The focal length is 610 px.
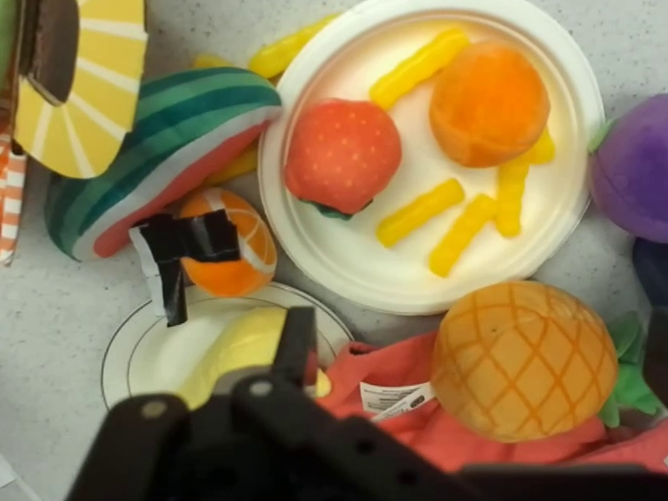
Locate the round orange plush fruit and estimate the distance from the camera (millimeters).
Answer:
[489, 103], 257 millimeters

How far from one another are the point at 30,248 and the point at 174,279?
9.7 cm

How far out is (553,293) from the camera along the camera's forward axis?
31.9cm

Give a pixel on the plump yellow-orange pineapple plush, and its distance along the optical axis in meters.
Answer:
[528,359], 0.293 meters

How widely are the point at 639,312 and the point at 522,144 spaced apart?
18.2cm

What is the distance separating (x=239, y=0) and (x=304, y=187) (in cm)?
9.0

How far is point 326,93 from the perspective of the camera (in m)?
0.293

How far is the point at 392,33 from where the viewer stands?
0.282m

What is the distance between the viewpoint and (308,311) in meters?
0.148

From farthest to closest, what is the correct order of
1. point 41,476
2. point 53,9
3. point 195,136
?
point 41,476 > point 195,136 > point 53,9

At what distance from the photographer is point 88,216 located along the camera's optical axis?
271mm

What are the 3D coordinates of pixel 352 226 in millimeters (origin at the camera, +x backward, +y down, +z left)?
(-337, -13, -11)

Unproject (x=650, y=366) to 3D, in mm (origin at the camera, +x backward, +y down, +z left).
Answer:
(-153, 29, -81)

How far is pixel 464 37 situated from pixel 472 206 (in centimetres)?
9.0

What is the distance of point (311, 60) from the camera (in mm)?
279

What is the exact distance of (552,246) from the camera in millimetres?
334

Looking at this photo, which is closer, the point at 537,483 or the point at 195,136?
the point at 537,483

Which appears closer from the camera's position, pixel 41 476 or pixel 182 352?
pixel 182 352

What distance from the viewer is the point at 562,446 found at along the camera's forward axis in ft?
1.251

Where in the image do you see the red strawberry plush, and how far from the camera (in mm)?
[343, 155], 272 mm
